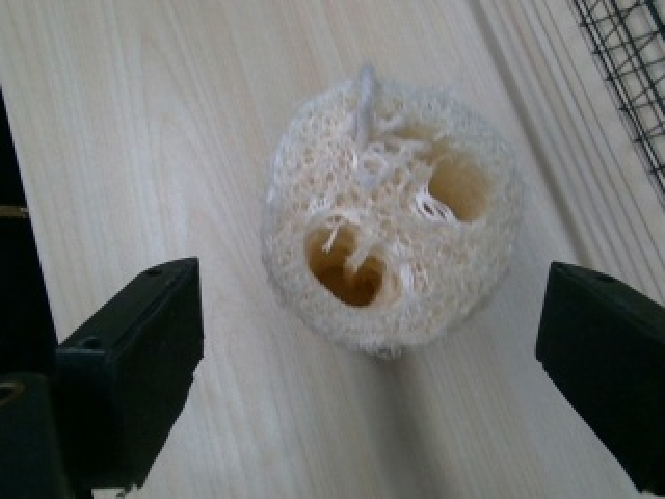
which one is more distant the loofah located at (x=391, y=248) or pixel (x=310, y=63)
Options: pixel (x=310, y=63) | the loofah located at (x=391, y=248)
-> pixel (x=310, y=63)
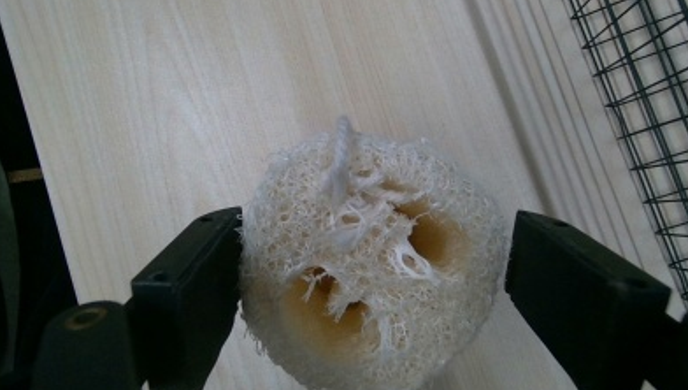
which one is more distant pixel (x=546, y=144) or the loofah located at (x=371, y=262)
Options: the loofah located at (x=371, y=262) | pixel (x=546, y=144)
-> pixel (x=546, y=144)
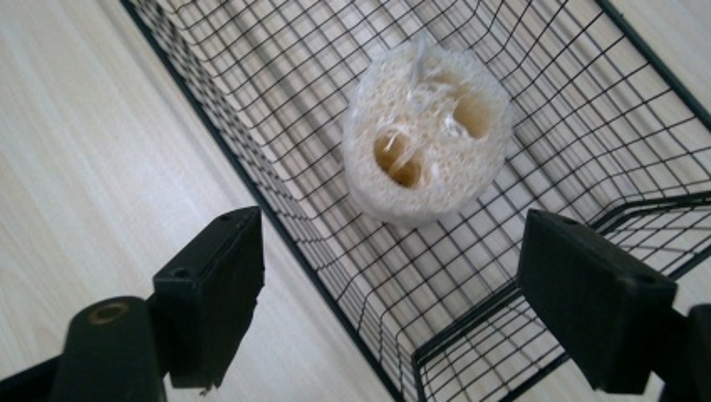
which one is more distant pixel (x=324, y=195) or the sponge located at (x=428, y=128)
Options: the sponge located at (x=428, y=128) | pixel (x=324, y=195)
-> pixel (x=324, y=195)
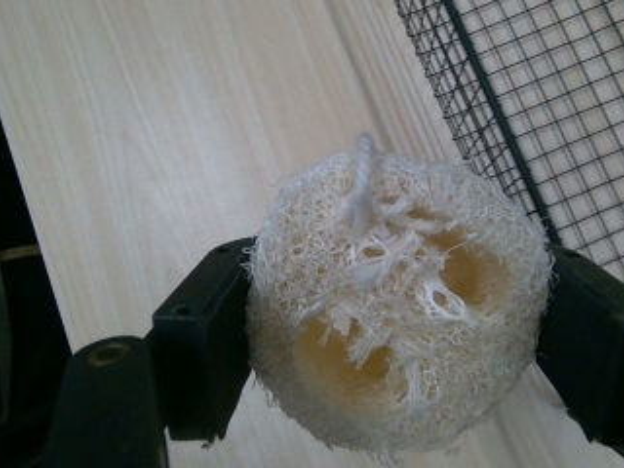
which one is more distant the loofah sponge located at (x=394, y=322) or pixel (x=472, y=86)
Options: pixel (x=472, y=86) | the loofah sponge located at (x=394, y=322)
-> pixel (x=472, y=86)
